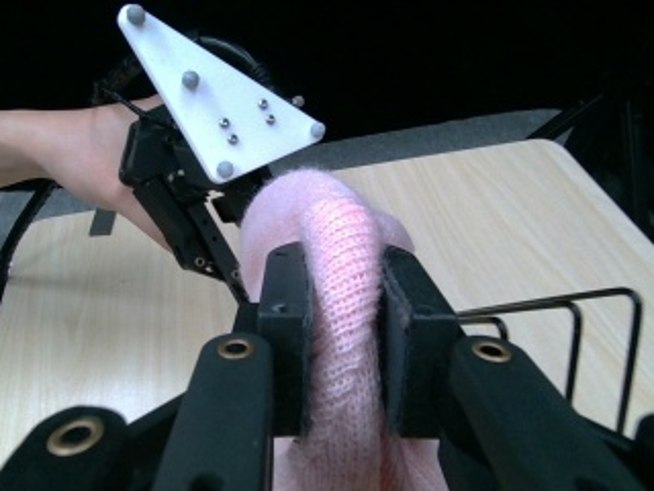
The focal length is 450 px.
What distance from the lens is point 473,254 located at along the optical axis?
1.403 ft

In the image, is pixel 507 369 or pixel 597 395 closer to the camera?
pixel 507 369

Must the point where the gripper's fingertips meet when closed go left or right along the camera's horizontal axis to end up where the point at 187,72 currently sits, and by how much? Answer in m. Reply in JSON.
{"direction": "left", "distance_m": 0.054}

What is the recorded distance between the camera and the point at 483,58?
122.5cm

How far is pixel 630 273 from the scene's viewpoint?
0.42m

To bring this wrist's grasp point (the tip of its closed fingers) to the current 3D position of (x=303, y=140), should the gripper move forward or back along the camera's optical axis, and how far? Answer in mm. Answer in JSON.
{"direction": "forward", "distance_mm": 91}

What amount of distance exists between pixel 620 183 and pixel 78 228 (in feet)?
4.84

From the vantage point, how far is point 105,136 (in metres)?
0.24

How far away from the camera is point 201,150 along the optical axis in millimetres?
175

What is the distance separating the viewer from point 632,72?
3.992 ft

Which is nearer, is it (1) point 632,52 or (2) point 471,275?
(2) point 471,275

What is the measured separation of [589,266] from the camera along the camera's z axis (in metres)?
0.42

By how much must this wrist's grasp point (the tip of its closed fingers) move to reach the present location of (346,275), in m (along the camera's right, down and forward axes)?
(0.004, -0.001, -0.023)

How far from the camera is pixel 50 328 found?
362 mm

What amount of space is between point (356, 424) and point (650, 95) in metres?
1.56

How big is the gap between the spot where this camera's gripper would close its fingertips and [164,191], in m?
0.14

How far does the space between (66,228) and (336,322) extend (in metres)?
0.44

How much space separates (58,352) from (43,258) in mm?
110

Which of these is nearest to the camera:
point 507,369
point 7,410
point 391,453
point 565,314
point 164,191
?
point 507,369

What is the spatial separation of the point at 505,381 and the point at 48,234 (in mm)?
478

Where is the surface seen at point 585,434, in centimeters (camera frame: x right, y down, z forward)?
(3.0, 2.2, 5.3)

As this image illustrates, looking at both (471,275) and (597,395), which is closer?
(597,395)

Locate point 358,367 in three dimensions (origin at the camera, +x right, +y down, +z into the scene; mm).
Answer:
(6, 22, 83)

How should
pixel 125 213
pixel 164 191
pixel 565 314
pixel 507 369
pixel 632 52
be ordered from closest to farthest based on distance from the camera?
pixel 507 369, pixel 164 191, pixel 125 213, pixel 565 314, pixel 632 52

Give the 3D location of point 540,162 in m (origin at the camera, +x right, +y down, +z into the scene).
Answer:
(0.239, -0.093, 0.517)

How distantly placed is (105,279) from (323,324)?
14.65 inches

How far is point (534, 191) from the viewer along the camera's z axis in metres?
0.49
